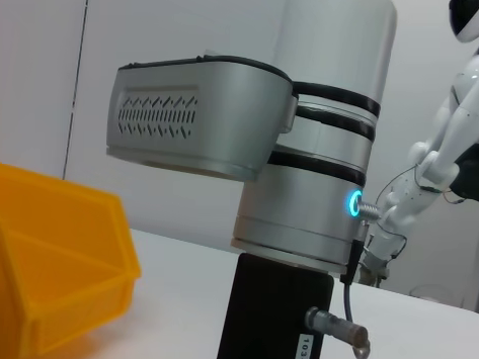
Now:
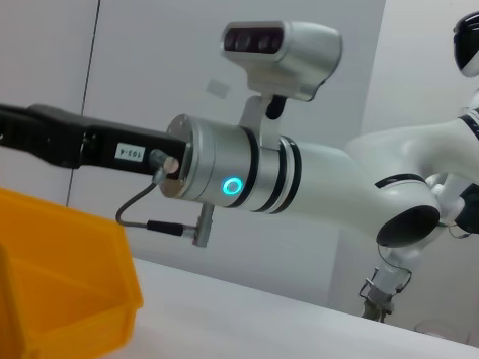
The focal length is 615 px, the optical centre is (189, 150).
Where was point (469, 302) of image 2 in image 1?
[463, 267]
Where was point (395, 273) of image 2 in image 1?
[390, 239]
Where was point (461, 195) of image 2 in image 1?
[455, 161]
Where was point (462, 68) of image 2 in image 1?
[457, 34]
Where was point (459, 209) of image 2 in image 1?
[453, 175]
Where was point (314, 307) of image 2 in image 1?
hidden
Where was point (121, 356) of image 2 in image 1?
[120, 325]
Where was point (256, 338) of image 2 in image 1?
hidden
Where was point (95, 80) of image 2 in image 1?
[89, 52]
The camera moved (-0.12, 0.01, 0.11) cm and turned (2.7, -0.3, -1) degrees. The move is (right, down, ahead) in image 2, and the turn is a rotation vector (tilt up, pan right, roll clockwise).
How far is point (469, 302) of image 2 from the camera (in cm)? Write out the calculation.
Same point in image 1: (463, 267)
Lens distortion: small
Corrected for the turn = (463, 267) rotated by (-2.7, 0.3, 1) degrees = (467, 303)
Parallax in x = 467 - 469 = -2 px, too small to triangulate
Depth by eye ≈ 222.3 cm
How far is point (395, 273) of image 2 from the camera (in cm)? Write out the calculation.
Same point in image 1: (390, 239)
Lens distortion: small
Corrected for the turn = (390, 239) rotated by (-2.7, 0.3, 1) degrees = (393, 273)
Parallax in x = 393 - 395 = -2 px, too small to triangulate
Depth by eye ≈ 195.5 cm
